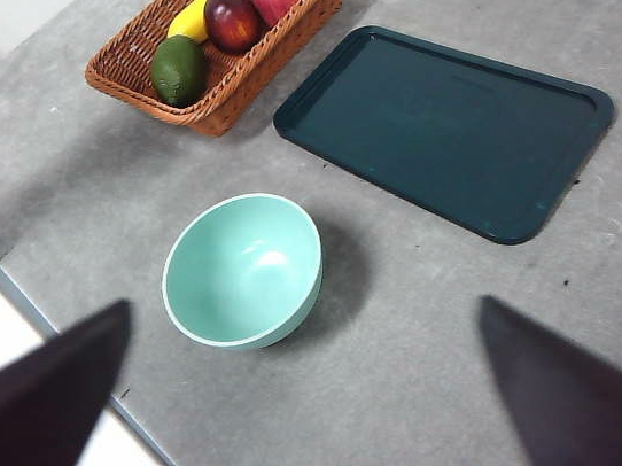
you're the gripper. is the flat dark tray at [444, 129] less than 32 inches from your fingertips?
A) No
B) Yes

B)

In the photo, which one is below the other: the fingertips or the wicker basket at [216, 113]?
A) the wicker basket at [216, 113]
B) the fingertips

B)

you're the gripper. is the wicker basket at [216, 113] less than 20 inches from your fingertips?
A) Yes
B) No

A)

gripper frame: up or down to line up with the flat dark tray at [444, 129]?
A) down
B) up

A)

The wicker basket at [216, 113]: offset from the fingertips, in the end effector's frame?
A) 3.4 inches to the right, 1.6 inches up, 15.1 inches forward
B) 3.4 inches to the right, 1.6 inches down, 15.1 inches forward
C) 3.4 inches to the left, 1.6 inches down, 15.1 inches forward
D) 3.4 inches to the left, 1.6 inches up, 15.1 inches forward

C)

